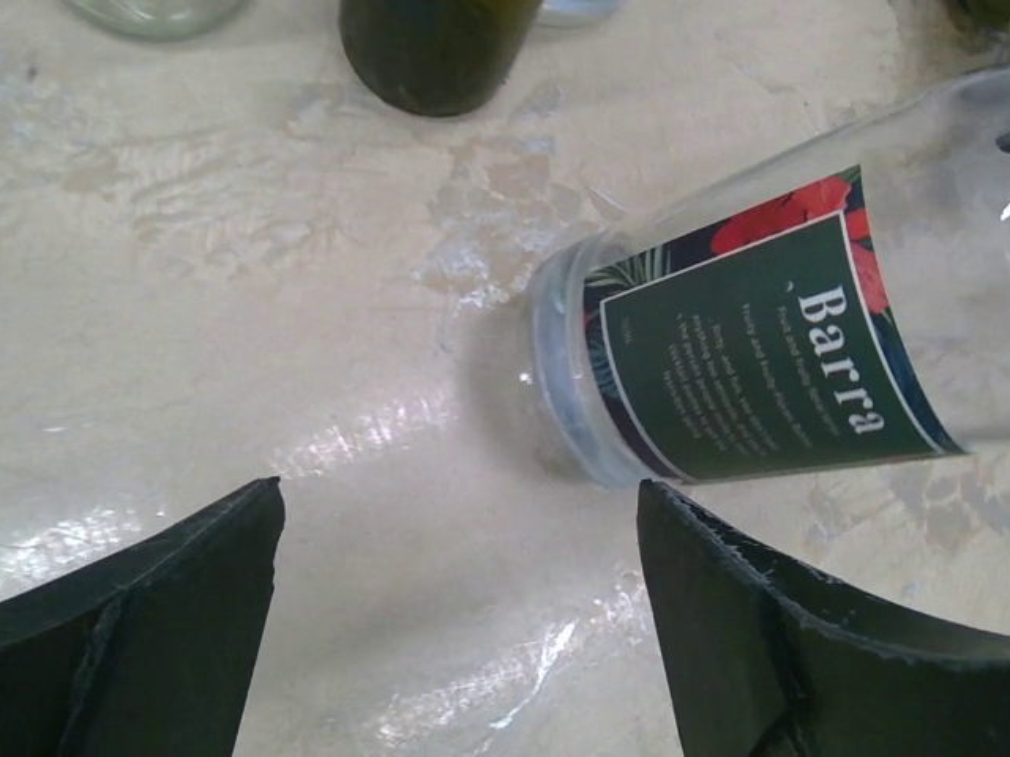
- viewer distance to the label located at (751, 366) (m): 0.165
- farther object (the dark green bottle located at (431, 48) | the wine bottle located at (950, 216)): dark green bottle
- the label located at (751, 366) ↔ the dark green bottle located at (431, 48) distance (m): 0.161
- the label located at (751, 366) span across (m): 0.077
